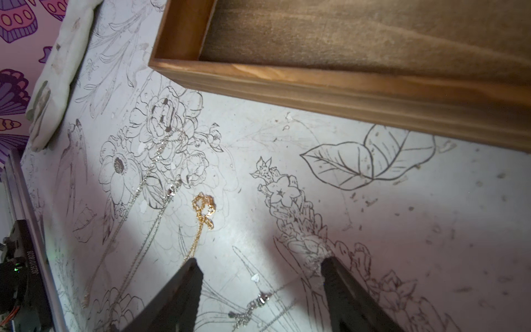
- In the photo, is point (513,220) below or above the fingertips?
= above
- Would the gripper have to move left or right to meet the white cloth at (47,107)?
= left
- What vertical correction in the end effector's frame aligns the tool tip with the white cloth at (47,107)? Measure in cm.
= up by 2.8
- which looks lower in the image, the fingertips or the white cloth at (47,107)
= the fingertips
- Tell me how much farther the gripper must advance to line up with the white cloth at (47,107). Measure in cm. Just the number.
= 24.0
